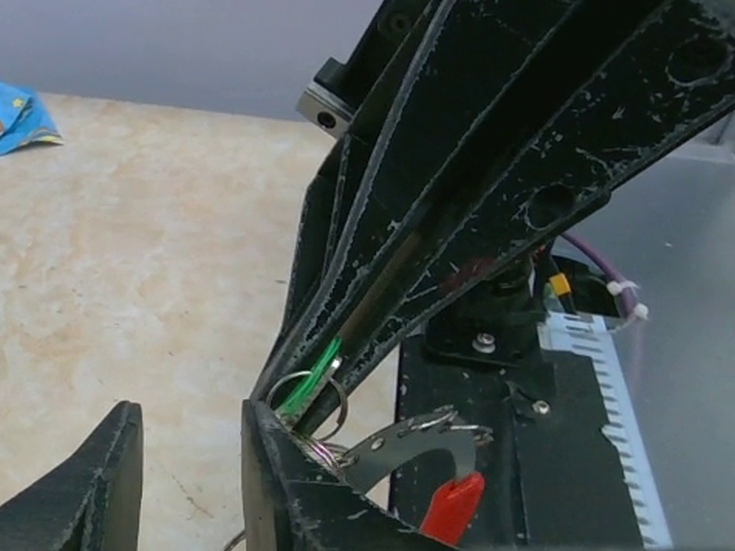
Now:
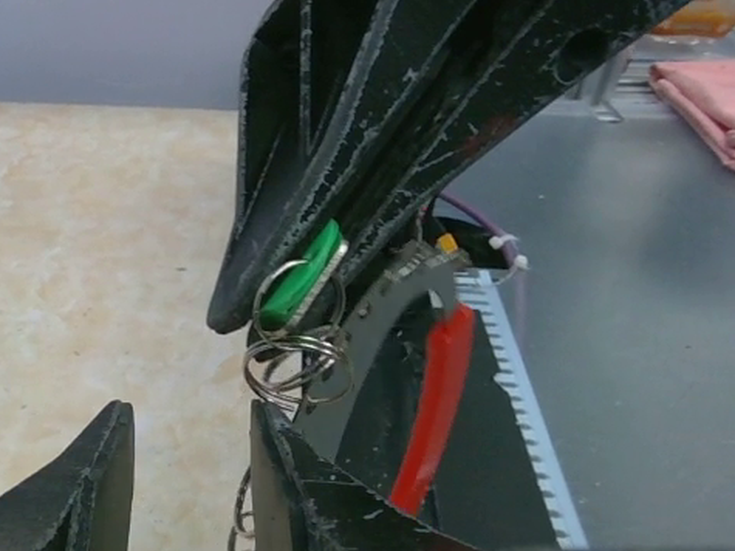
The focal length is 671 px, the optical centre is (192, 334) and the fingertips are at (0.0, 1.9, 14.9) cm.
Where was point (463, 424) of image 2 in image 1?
[564, 475]
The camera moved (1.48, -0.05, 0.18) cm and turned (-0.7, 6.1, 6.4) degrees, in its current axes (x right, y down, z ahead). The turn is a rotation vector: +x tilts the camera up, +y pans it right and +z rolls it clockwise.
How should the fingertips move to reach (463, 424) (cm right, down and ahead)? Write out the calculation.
Match in image 1: (564, 475)
Lens distortion: small, but the parallax is too slight for a reliable depth
Depth: about 36.0 cm
Right of the camera: about 14.7 cm
Down from the camera: about 4.9 cm
From the fingertips = (right, down, depth) - fingertips = (14.7, 4.9, 36.0) - (0.0, 1.9, 14.9) = (14.7, 3.0, 21.1) cm
Between the fingers? no
